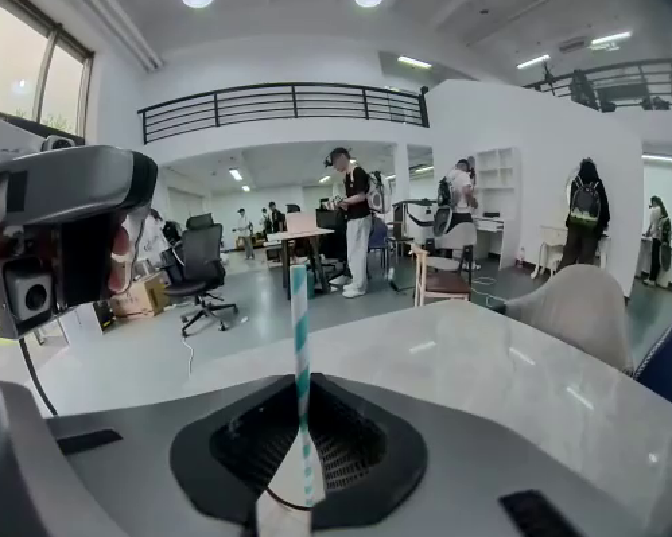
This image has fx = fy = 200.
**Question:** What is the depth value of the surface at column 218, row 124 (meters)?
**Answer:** 2.86 metres

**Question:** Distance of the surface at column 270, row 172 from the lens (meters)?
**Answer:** 5.11 metres

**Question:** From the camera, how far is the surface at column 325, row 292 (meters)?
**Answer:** 2.48 metres

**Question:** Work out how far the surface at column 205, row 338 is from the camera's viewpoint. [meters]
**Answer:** 1.56 metres

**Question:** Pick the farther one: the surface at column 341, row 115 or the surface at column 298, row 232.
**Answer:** the surface at column 341, row 115

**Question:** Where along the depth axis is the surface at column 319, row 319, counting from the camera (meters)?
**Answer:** 1.89 metres

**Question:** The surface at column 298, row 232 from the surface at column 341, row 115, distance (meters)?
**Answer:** 3.05 metres

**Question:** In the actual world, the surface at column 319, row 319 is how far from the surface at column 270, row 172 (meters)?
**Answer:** 4.79 metres

